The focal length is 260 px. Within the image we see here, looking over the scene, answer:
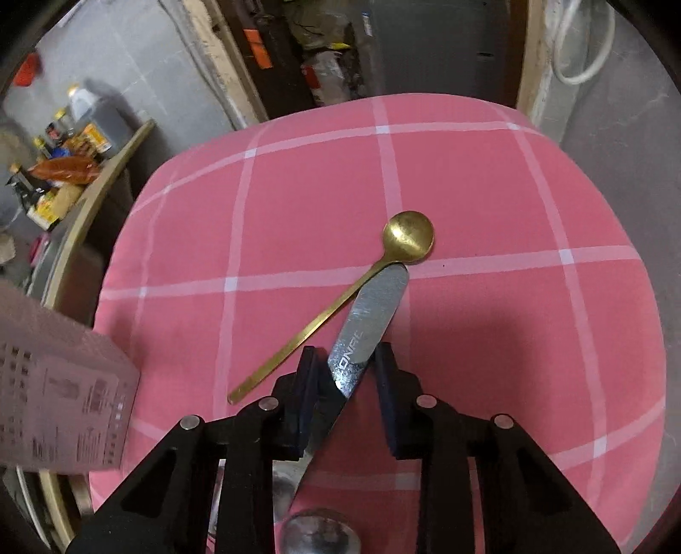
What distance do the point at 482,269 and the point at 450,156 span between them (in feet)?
0.20

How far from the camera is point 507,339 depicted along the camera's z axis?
0.08 metres

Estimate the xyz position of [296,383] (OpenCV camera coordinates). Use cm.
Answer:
(-1.5, 3.2, 8.2)

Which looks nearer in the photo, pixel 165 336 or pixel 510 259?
pixel 510 259

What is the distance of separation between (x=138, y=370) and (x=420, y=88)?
3.386ft

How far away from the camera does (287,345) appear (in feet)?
0.34

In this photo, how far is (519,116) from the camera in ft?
0.37

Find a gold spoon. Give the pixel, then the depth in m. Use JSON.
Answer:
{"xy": [409, 237], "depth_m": 0.101}

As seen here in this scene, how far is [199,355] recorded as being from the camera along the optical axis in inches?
4.47

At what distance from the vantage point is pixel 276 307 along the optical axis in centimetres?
11.2

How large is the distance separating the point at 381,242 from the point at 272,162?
84 millimetres

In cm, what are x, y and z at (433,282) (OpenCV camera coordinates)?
(3.6, -0.2, 9.9)

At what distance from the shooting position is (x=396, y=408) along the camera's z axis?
72 millimetres

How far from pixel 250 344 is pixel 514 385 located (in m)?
0.11

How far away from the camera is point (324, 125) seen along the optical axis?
137 mm

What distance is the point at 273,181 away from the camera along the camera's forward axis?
0.437 ft

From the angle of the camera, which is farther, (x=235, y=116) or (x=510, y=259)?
(x=235, y=116)

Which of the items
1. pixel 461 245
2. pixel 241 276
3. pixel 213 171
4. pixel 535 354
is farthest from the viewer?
pixel 213 171

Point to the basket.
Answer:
[55, 401]
